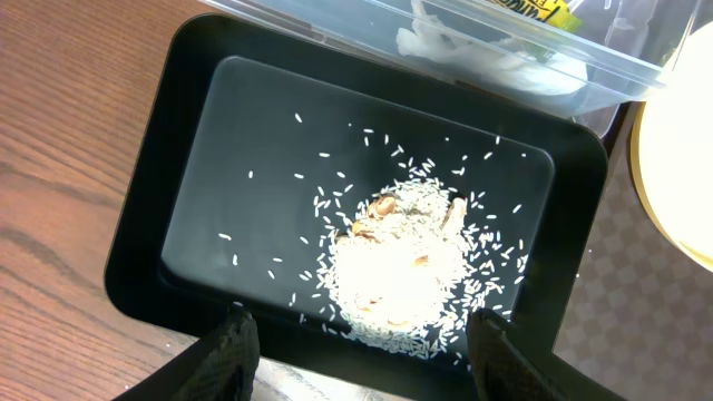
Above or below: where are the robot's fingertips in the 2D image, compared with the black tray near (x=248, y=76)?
below
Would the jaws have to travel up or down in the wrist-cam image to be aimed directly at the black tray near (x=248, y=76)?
up
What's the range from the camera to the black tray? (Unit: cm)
24.8
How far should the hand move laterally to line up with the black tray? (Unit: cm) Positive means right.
-7.5
